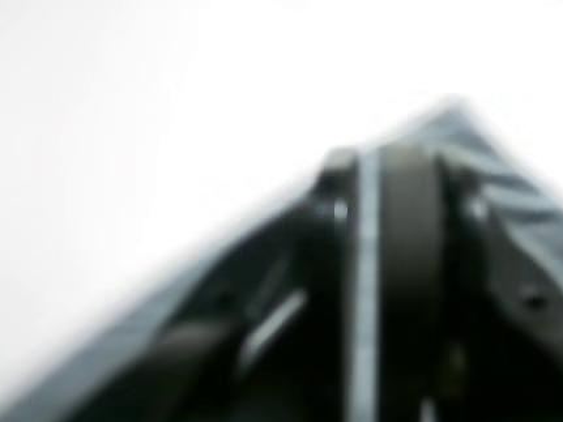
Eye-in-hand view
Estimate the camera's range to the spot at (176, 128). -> about 33.5 centimeters
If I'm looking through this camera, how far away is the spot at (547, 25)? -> about 42.7 centimeters
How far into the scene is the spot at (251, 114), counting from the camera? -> about 34.8 centimeters
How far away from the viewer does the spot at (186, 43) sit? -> about 36.5 centimeters
